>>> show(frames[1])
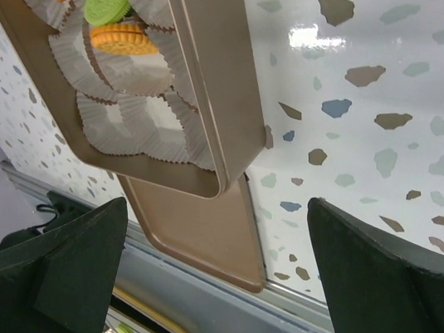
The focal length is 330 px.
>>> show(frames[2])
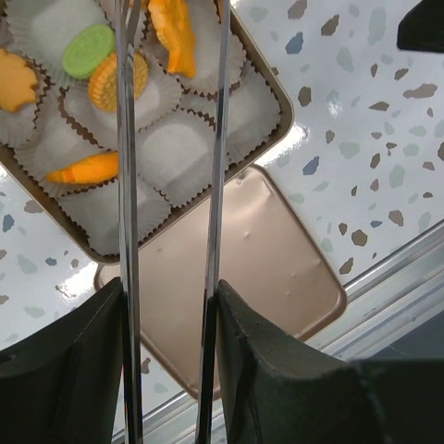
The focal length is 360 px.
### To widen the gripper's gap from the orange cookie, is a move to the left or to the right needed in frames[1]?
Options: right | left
right

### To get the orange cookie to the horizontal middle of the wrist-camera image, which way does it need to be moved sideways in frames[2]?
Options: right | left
right

